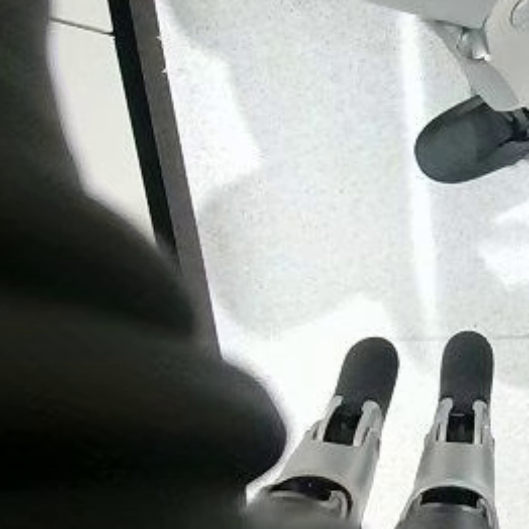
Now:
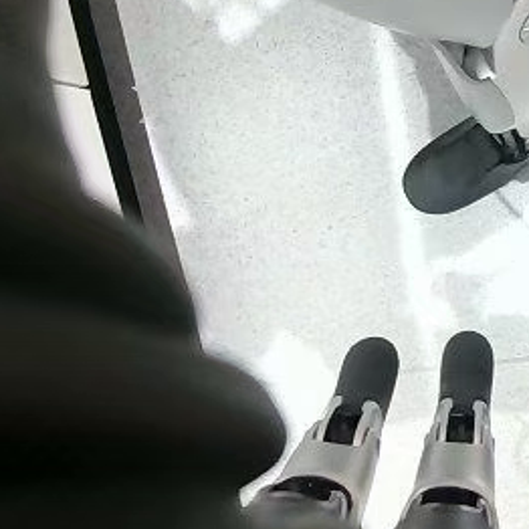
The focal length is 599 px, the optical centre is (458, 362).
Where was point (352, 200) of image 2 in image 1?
[365, 166]
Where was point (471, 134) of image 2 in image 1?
[483, 108]
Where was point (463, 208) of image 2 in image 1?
[473, 182]
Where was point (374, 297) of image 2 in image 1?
[380, 264]
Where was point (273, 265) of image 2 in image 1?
[284, 224]
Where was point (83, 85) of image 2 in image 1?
[108, 32]
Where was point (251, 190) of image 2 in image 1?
[267, 148]
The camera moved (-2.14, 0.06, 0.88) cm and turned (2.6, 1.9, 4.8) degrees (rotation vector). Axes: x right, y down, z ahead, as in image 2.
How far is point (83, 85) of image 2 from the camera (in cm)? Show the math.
Match in image 1: (108, 32)
Lens distortion: small
With the camera's turn undone = (108, 32) rotated by (-2.6, -1.9, -4.8) degrees = (64, 91)
Parallax in x = 64 - 83 = -19 px
Pixels from centre = 64 - 458 = -394 px
Depth = (focal length × move right - pixels from centre × move ahead) / parallax = (599 × (-2.14) - (-394) × 0.88) / (-19) = (-1281.86 - (-346.72)) / (-19) = -935.14 / (-19) = 49.2 cm
